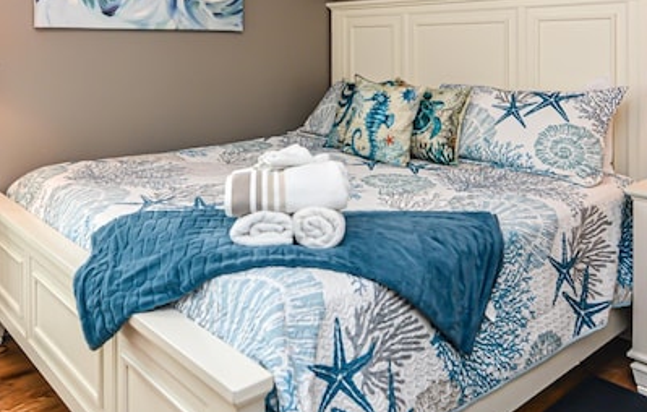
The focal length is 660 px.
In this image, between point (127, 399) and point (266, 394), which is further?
point (127, 399)

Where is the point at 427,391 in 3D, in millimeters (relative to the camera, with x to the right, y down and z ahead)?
(252, 446, 1597)

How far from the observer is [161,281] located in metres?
1.55

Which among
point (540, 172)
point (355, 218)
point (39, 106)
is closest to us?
point (355, 218)

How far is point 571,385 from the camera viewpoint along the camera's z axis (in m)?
2.36

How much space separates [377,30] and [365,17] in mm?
114

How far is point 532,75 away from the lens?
9.20 feet

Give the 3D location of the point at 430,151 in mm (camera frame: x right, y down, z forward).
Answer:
(445, -225, 2693)

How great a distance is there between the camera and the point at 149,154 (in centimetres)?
310

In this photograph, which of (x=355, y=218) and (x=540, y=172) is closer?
(x=355, y=218)

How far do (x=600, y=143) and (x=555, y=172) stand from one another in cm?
20

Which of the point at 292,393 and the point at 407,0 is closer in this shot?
the point at 292,393

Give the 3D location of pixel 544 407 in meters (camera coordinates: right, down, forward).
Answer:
(0.75, 0.69, 2.22)

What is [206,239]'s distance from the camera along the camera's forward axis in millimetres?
1642

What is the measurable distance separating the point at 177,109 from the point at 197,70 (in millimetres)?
221

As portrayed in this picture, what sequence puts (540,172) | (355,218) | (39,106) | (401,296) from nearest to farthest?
(401,296), (355,218), (540,172), (39,106)

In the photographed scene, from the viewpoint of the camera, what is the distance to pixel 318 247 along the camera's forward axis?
1.57 m

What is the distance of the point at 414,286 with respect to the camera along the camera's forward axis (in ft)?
5.01

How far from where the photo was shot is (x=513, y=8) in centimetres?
283

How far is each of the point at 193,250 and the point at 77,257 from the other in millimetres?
566

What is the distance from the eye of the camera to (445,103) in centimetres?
274

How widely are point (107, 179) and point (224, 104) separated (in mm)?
1072

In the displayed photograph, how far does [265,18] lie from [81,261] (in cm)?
201
